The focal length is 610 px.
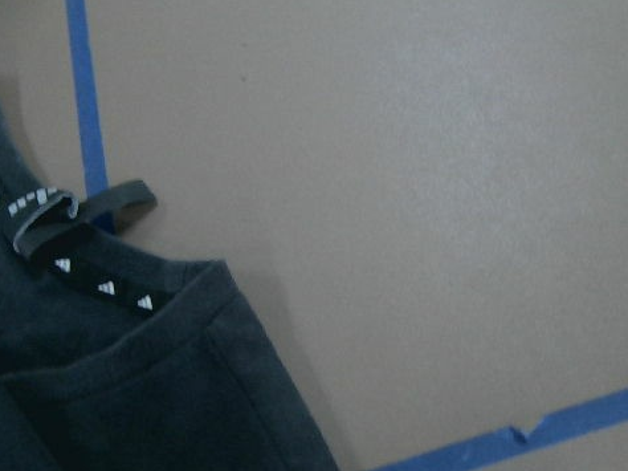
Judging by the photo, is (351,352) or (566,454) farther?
(351,352)

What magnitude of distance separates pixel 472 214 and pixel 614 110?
0.08 m

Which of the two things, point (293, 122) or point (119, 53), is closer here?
point (293, 122)

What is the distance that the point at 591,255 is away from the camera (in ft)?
0.72

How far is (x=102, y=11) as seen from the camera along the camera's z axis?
1.074 feet

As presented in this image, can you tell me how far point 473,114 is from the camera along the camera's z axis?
258 millimetres

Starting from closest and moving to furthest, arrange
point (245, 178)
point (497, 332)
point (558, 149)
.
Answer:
point (497, 332) → point (558, 149) → point (245, 178)

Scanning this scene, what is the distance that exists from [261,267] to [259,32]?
0.12m

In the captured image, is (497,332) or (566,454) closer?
(566,454)

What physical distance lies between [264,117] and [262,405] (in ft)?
0.43

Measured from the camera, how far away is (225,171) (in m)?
0.27

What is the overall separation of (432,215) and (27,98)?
206 mm

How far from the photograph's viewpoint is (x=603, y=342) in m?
0.21

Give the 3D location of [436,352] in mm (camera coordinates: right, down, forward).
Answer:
(44, 42, 215)

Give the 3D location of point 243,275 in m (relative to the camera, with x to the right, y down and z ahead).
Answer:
(-0.028, 0.016, 0.244)

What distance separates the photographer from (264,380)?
8.24 inches

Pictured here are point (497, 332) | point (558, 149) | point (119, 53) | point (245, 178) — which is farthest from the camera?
point (119, 53)

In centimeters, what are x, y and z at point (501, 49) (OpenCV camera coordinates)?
(8.4, -8.3, 27.2)

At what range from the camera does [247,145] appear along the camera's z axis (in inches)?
10.73

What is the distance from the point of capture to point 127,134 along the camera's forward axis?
0.29m

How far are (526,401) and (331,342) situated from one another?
7.1 centimetres

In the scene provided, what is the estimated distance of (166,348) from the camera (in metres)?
0.22

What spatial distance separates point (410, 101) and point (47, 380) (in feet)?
0.60
